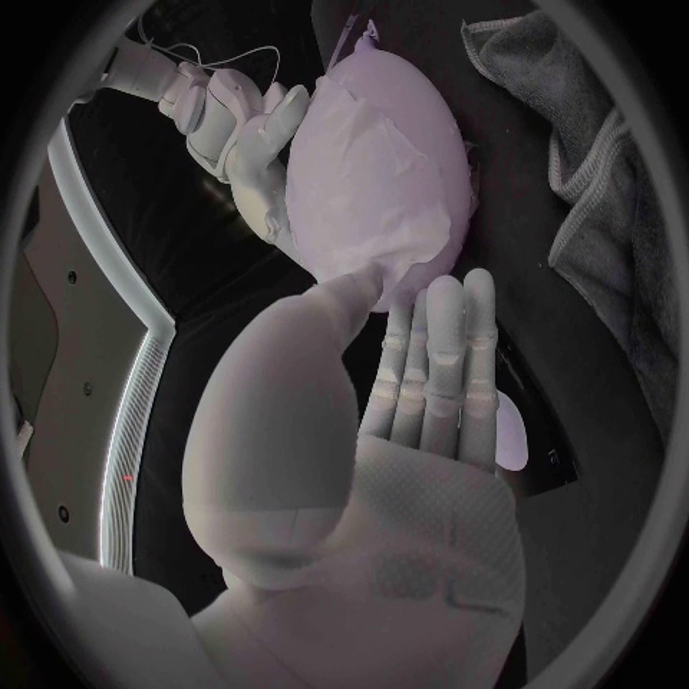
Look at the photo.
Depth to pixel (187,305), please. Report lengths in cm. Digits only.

110.6

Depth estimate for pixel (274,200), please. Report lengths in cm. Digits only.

19.0

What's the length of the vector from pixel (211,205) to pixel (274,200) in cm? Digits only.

101.7

